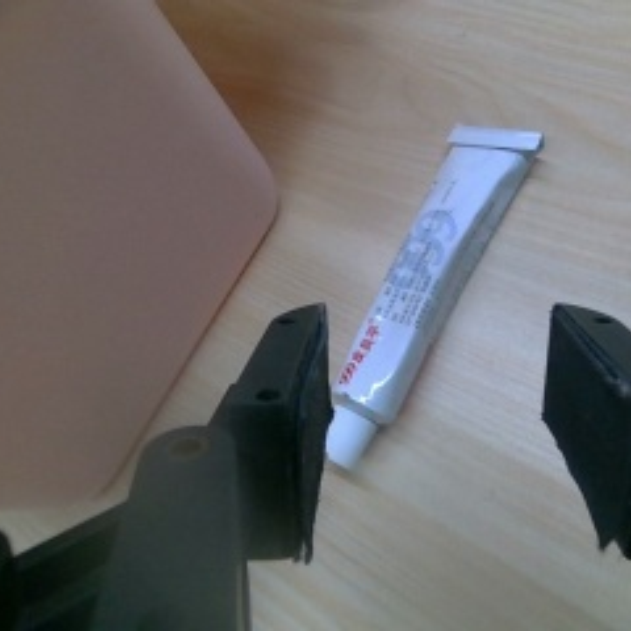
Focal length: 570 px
Which is the closer of the two, the pink box or the white tube? -> the pink box
I need the width of the white tube. -> 2.4 centimeters
What's the end-to-end length of the white tube? -> 12.6 centimeters
